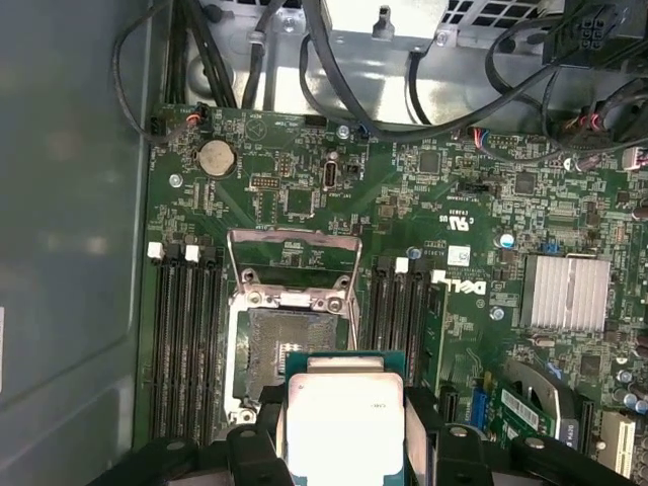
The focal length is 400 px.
* **width of the heatsink at column 565, row 289 in scene:** 4.7 cm
